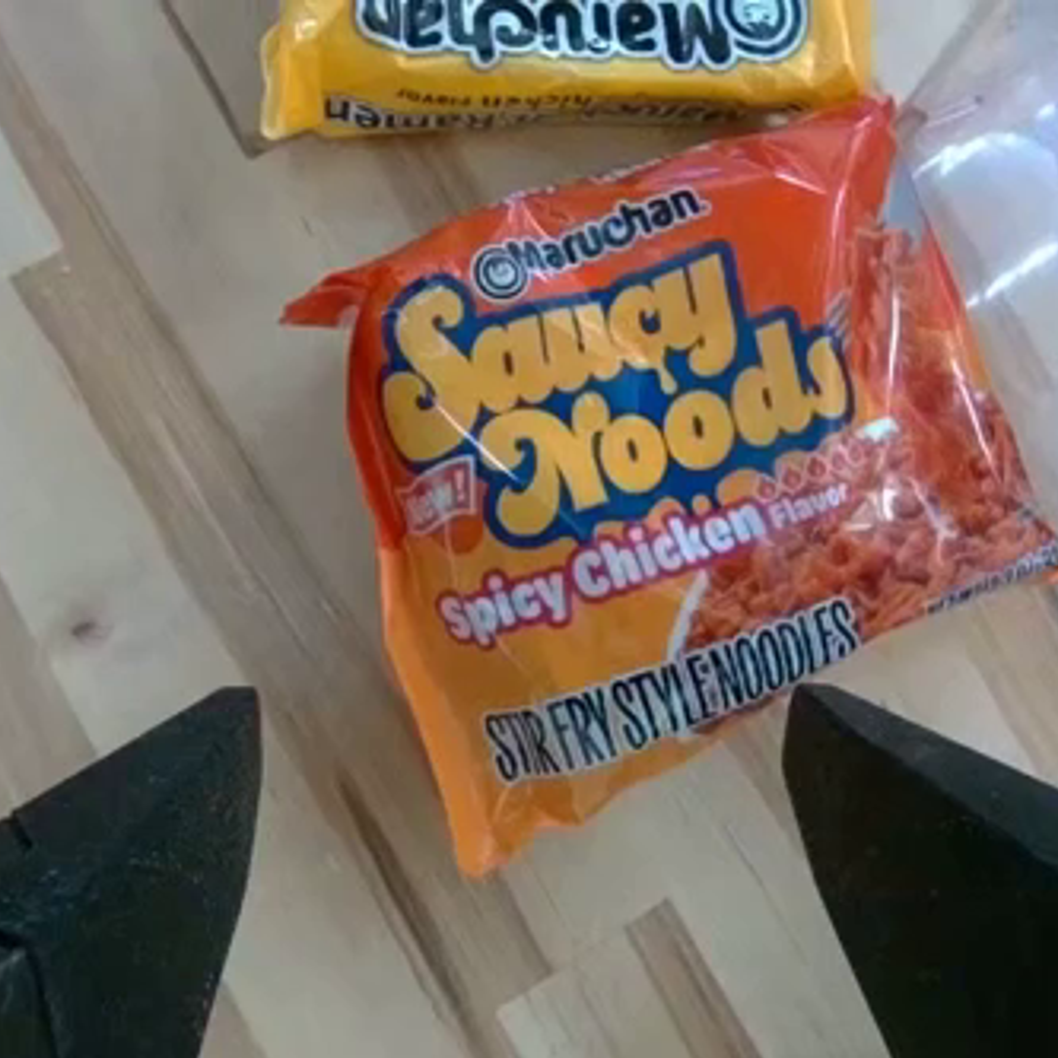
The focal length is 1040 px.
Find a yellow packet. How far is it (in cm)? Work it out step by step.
Pixel: (382, 65)
Endpoints: (268, 69), (868, 69)
Apparent span = 868 - 268 = 600 px
Real span ~ 12.5 cm
Distance = focal length * real span / apparent span = 1040 * 12.5 / 600 = 21.7 cm
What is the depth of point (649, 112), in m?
0.227
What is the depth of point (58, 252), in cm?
22.0
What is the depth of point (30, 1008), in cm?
5.9
